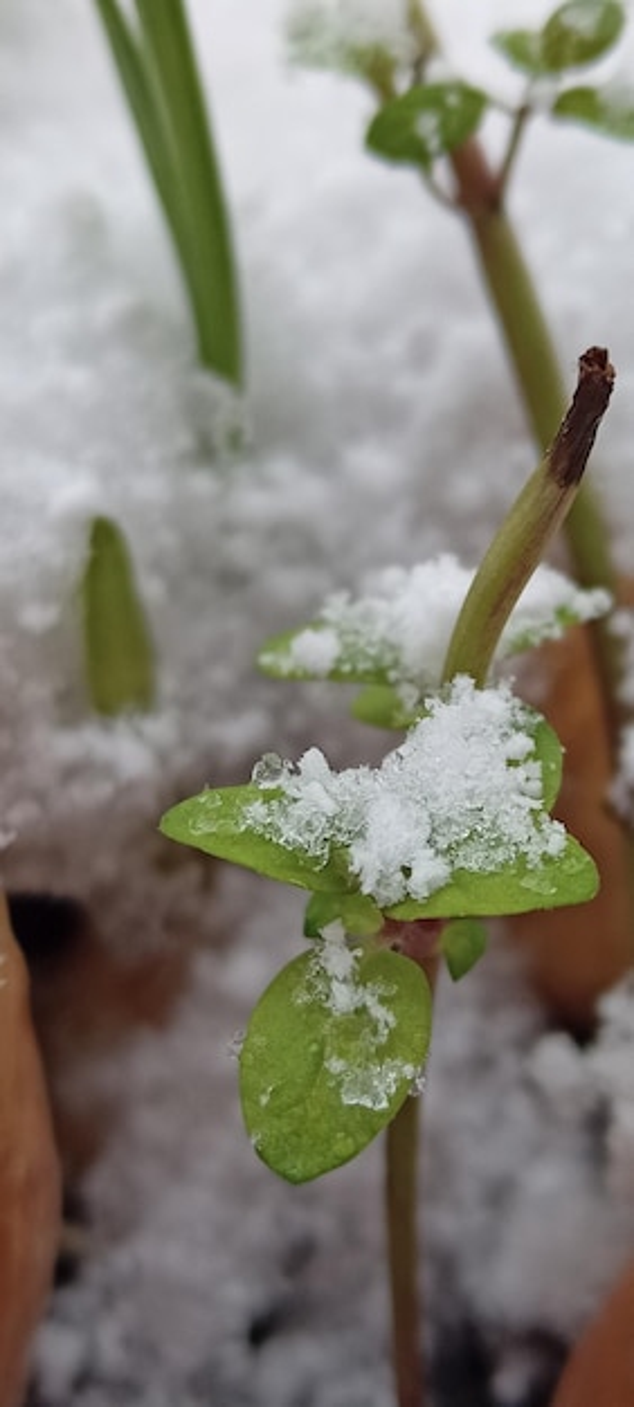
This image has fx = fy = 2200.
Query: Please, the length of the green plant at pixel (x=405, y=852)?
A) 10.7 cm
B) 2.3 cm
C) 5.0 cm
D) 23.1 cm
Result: C
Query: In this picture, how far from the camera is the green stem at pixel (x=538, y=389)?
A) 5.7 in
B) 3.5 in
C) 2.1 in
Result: A
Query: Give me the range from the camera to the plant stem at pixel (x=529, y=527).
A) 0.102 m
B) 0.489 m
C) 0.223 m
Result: A
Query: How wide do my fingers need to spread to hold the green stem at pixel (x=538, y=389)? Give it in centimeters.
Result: 0.3 cm
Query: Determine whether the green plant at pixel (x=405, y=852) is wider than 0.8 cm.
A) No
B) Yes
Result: B
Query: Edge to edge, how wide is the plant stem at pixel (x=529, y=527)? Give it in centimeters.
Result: 0.2 cm
